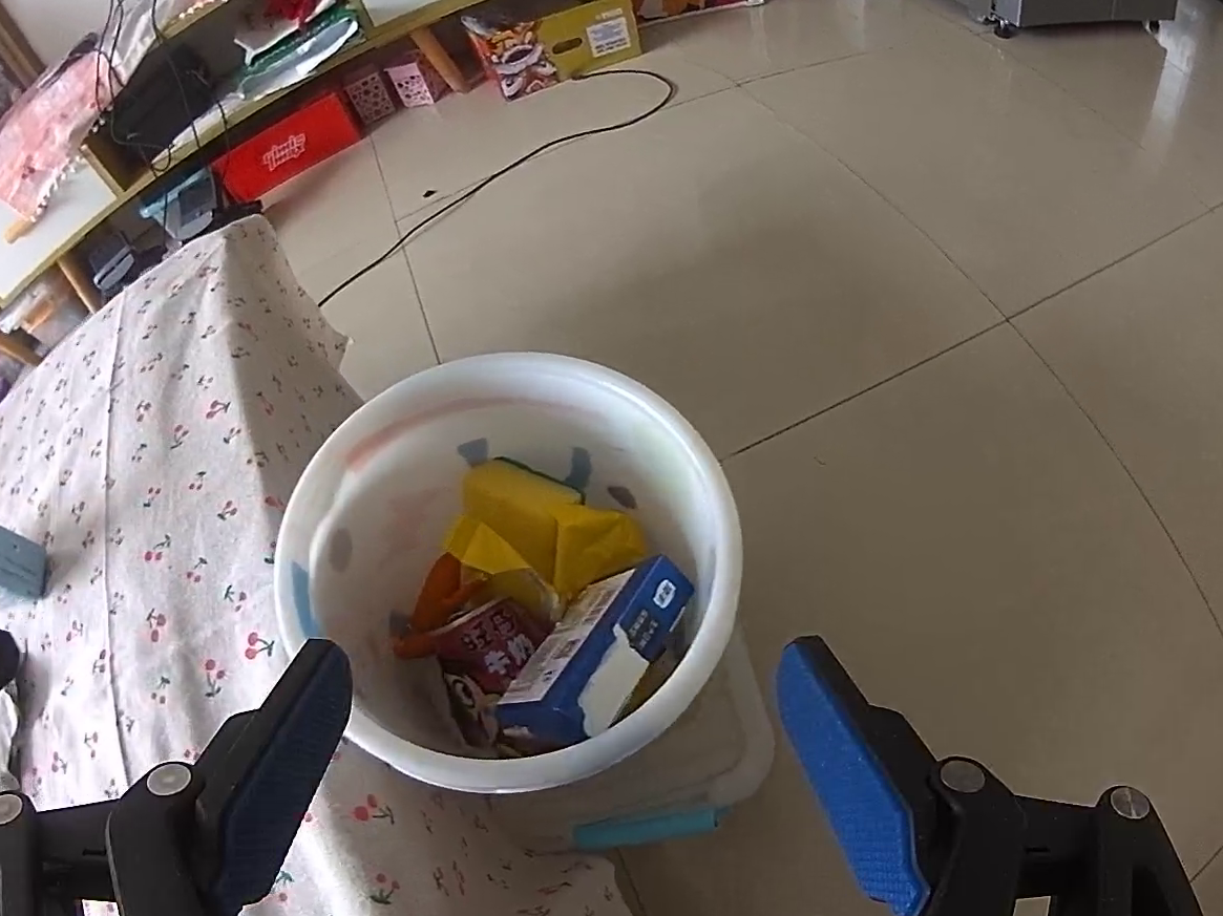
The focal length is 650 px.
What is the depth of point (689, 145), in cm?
82.1
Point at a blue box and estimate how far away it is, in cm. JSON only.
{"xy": [570, 691], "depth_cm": 24.2}
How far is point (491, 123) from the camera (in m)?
0.972
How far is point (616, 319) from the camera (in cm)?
69.0
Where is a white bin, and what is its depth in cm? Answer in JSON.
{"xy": [378, 497], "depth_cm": 30.4}
